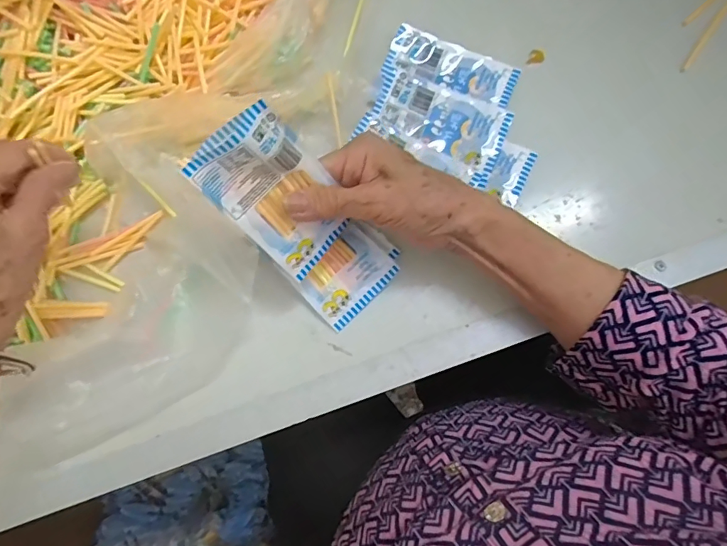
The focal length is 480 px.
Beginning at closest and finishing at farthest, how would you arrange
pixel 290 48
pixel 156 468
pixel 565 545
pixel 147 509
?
pixel 565 545 → pixel 156 468 → pixel 290 48 → pixel 147 509

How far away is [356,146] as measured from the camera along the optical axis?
296 millimetres

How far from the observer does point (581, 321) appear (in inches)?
12.08

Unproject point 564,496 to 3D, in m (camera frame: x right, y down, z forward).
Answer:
(0.111, 0.124, 0.266)

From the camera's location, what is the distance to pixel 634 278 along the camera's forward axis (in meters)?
0.31

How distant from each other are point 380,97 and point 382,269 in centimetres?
14.0

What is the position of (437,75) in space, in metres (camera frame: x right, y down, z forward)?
(0.060, -0.161, 0.398)

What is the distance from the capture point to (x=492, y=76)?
393 mm

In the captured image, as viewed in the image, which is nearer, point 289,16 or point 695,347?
point 695,347

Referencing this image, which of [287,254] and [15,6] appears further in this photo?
[15,6]

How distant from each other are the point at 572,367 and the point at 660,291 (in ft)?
0.24

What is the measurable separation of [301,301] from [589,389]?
0.22 meters

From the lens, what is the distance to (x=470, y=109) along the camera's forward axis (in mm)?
384

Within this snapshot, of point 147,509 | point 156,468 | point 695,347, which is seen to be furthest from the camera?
point 147,509

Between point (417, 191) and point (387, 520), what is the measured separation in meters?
0.23

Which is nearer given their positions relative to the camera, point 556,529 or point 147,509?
point 556,529

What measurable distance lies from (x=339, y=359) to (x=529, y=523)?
6.29 inches

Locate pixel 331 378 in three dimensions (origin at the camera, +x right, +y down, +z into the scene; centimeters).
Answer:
(-2.4, 7.8, 35.1)

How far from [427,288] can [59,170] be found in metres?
0.26

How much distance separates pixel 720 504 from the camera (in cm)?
23.4

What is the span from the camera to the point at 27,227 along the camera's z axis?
261 millimetres

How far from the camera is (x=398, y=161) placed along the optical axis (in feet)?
0.96

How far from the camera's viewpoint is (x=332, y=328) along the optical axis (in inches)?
13.99
